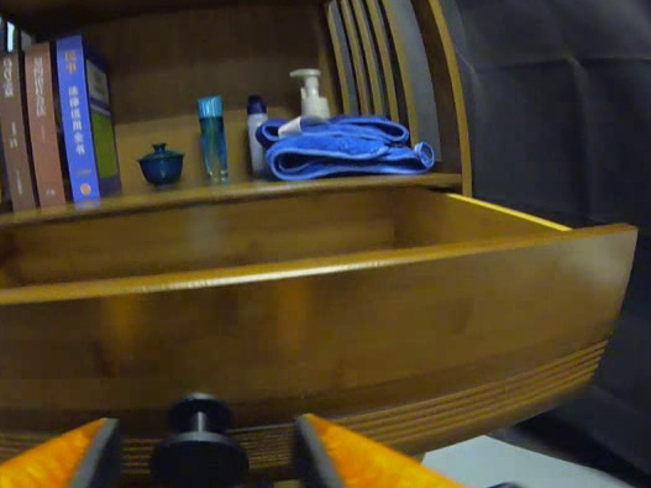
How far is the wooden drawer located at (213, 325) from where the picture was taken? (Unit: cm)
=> 15.0 cm.
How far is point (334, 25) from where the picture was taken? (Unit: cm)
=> 66.9 cm.
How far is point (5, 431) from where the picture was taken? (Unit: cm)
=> 13.1 cm.
